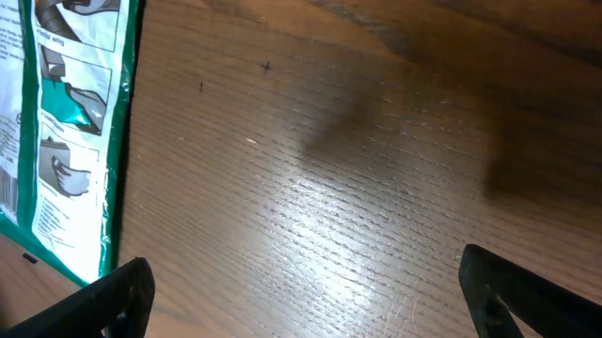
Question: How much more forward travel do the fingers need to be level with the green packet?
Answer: 10 centimeters.

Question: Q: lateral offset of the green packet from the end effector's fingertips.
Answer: Left 12 centimeters.

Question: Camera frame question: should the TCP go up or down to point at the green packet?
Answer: Up.

